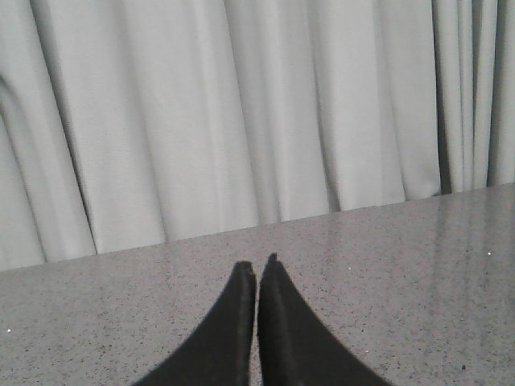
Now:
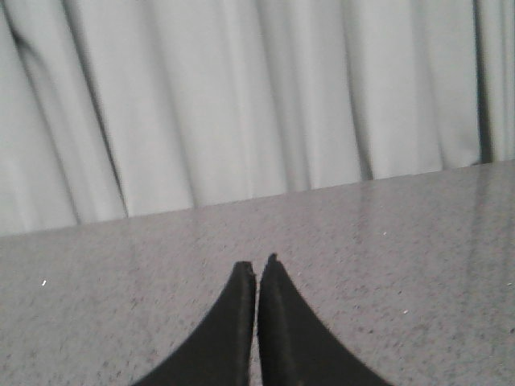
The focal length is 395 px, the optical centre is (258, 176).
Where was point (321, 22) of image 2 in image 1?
[288, 64]
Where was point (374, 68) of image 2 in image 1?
[339, 106]
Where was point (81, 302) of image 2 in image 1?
[48, 349]
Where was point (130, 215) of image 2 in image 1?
[100, 252]
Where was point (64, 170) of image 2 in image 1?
[32, 208]
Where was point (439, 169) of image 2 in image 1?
[402, 200]
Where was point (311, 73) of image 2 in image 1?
[279, 111]
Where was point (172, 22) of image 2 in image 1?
[144, 63]
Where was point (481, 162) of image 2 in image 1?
[441, 193]
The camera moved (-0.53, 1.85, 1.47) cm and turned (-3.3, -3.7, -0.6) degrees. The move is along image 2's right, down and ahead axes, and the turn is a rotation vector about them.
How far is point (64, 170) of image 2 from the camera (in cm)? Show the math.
Match in image 1: (32, 208)
Lens distortion: small
Corrected for the turn = (32, 208) rotated by (3.3, 3.7, 0.6) degrees = (65, 182)
Disparity in y = 182 - 170 = 12 px
Pixels from centre = 182 - 176 = 6 px
Depth = (focal length × move down - pixels from centre × move ahead) / disparity = (395 × 1.85 - 6 × 1.47) / 12 = (730.75 - 8.82) / 12 = 721.93 / 12 = 60.2 cm
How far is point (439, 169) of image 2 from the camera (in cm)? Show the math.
Match in image 1: (402, 200)
Lens distortion: small
Corrected for the turn = (402, 200) rotated by (3.3, 3.7, 0.6) degrees = (431, 179)
Disparity in y = 179 - 169 = 10 px
Pixels from centre = 179 - 176 = 3 px
Depth = (focal length × move down - pixels from centre × move ahead) / disparity = (395 × 1.85 - 3 × 1.47) / 10 = (730.75 - 4.41) / 10 = 726.34 / 10 = 72.6 cm
